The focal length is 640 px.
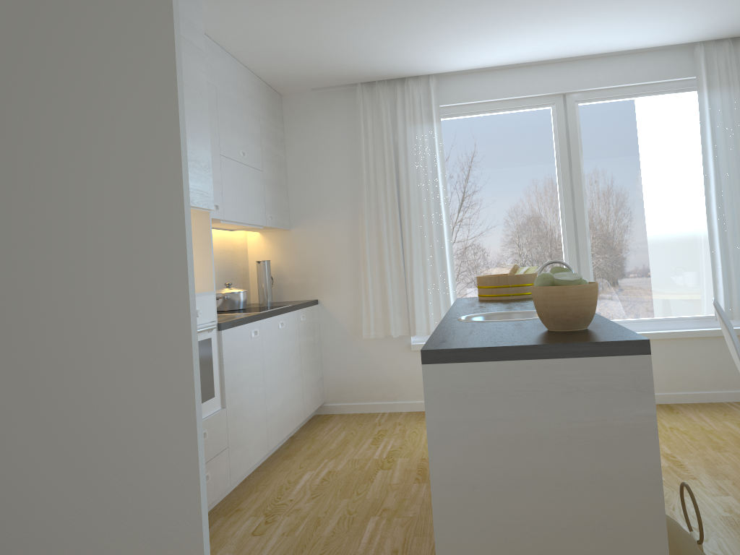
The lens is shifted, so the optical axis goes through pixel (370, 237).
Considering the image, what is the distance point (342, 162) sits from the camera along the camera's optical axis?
535cm

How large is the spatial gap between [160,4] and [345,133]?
4422 millimetres

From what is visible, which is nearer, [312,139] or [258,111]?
[258,111]

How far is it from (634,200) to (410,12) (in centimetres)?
242

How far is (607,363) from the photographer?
5.52 ft

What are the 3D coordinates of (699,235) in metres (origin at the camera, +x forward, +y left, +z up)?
(4.93, -2.54, 0.01)

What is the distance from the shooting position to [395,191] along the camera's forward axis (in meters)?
5.18

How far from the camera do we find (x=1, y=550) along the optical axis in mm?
981

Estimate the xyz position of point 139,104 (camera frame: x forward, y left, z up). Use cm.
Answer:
(97, 35, 20)

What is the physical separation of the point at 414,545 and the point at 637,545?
1.28m

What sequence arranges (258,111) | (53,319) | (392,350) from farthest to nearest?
(392,350)
(258,111)
(53,319)

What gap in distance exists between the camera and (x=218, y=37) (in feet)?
13.3

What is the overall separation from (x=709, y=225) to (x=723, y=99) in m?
0.95

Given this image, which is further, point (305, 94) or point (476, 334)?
point (305, 94)

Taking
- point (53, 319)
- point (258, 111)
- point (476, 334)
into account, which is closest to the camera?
point (53, 319)

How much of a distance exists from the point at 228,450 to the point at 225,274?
1.85 meters

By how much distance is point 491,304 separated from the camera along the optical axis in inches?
131

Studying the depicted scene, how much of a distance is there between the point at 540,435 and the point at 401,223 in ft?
11.7

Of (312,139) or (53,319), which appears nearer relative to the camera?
(53,319)

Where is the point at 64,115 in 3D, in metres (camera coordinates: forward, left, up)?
(0.99, 0.47, 0.19)

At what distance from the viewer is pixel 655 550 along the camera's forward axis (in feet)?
5.41

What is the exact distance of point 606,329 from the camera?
1.95m

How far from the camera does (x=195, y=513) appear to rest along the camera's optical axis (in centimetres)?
93
